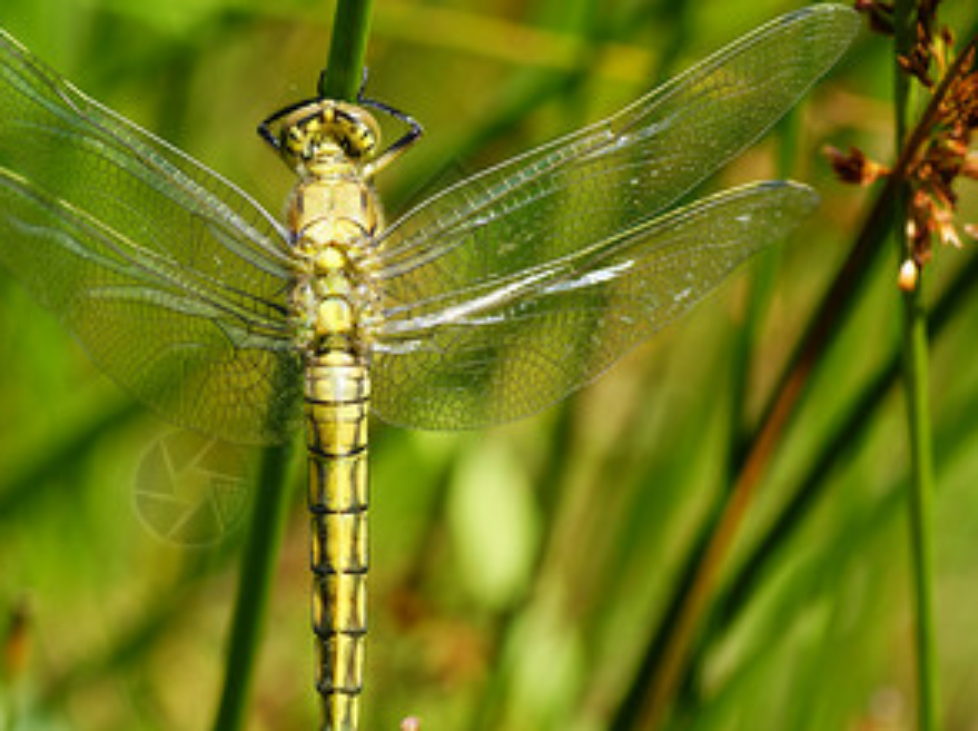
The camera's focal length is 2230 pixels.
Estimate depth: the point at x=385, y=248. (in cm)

15.3 centimetres

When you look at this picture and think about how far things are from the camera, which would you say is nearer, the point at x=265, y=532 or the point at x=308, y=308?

the point at x=265, y=532

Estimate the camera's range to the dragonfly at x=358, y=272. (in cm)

15.2 centimetres

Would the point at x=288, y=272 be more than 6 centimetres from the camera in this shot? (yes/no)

yes

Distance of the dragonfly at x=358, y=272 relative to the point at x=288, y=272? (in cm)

0.5 centimetres

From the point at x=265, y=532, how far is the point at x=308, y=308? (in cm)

3.0 centimetres

